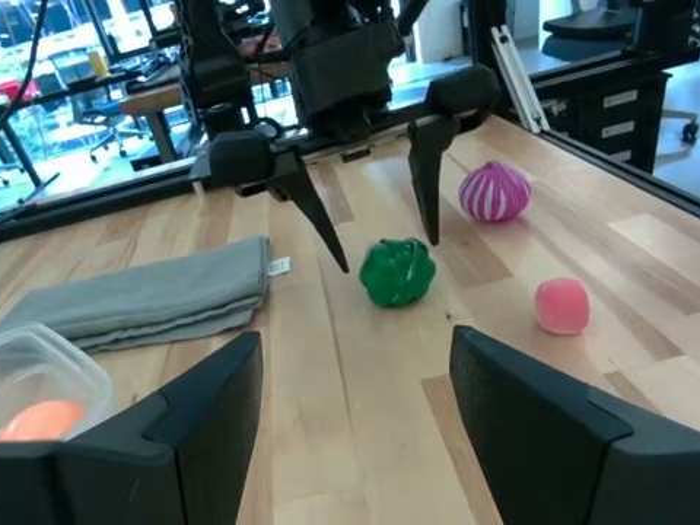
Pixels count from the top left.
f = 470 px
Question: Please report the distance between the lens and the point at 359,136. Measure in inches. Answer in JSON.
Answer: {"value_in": 12.0}

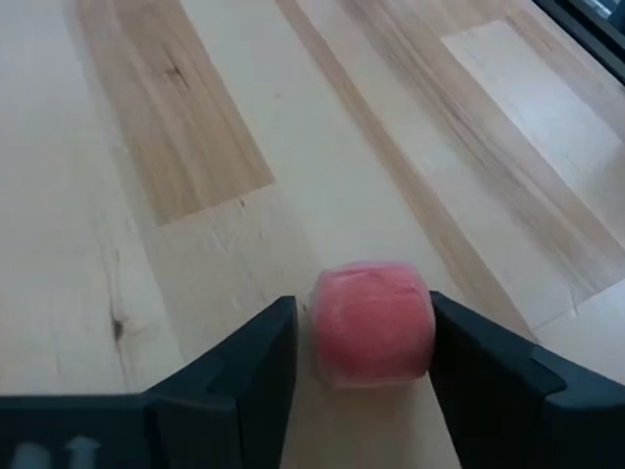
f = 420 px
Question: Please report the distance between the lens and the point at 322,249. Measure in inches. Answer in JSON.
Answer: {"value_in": 5.0}

